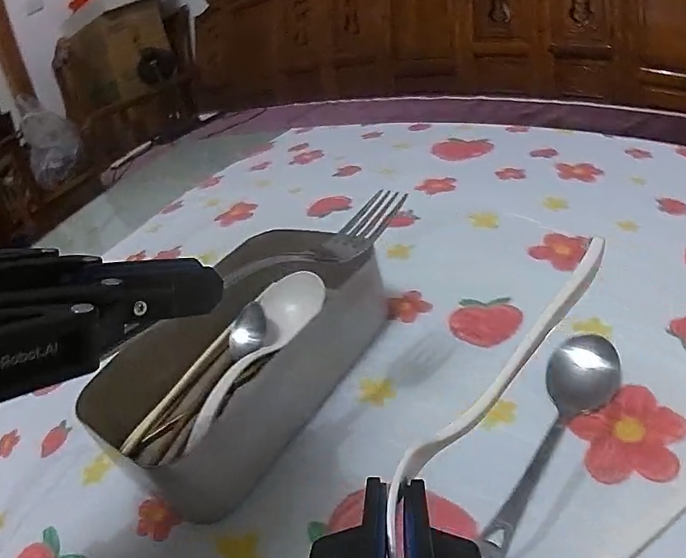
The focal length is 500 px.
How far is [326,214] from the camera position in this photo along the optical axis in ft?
1.741

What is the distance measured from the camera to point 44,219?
4.851 ft

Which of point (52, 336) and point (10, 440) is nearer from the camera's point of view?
point (52, 336)

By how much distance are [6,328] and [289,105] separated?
1699mm

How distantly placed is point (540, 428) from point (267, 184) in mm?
515

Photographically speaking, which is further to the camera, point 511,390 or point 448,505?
point 511,390

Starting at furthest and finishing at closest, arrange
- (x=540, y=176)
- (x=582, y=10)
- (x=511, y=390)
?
1. (x=582, y=10)
2. (x=540, y=176)
3. (x=511, y=390)

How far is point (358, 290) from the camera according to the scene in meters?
0.313

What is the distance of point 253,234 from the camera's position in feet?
1.773

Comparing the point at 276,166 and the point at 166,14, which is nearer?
the point at 276,166

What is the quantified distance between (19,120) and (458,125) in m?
1.977

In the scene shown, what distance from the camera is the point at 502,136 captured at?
0.628 metres

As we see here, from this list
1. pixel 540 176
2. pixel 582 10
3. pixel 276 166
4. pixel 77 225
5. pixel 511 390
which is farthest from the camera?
pixel 582 10

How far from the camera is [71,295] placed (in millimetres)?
136

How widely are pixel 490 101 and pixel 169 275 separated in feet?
3.941

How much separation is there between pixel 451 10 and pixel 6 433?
1400 millimetres

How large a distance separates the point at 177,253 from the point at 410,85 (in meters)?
1.093

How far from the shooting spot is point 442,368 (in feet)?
0.983

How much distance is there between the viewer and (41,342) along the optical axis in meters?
0.113

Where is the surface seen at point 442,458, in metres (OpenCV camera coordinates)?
(0.051, 0.093, 0.243)

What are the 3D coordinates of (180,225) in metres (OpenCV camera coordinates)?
(-0.213, -0.076, 0.633)

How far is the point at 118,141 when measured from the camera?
5.919ft

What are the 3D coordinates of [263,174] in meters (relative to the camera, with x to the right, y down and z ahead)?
(-0.115, -0.154, 0.710)
